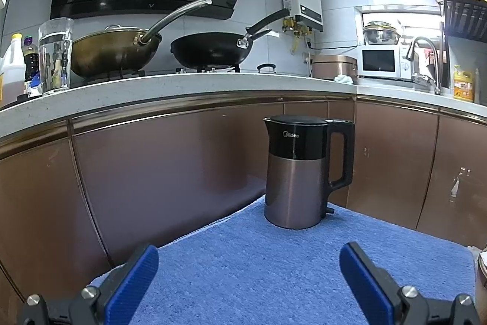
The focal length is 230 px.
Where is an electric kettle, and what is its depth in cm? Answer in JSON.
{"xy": [298, 185], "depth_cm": 47.2}
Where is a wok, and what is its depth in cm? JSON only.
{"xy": [113, 49], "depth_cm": 44.8}
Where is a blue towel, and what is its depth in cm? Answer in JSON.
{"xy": [249, 314], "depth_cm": 29.2}
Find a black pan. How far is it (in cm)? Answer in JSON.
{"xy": [199, 51], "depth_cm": 67.2}
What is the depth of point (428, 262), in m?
0.329
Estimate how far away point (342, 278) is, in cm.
34.4
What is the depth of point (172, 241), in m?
0.464
